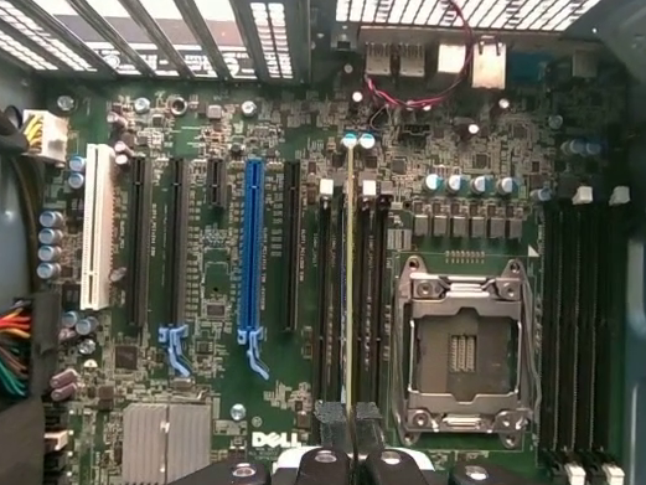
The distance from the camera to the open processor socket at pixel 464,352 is 27 centimeters.
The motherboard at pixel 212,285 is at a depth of 27 centimeters.
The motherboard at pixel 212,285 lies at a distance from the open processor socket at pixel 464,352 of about 14 centimeters.
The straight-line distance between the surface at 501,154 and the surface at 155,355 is 22 centimeters.
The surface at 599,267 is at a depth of 27 centimeters.
